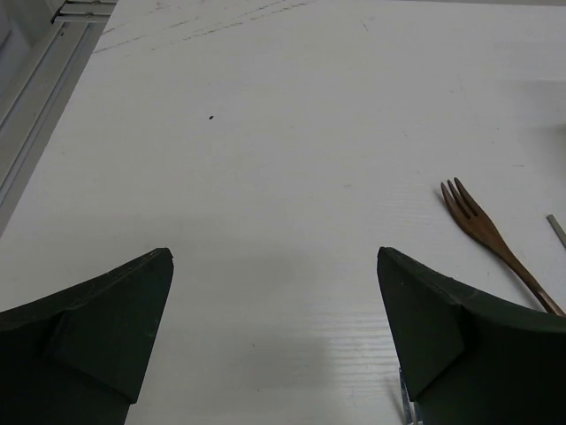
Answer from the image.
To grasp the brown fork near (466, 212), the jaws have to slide right.
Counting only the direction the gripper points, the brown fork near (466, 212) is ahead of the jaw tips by 8 cm.
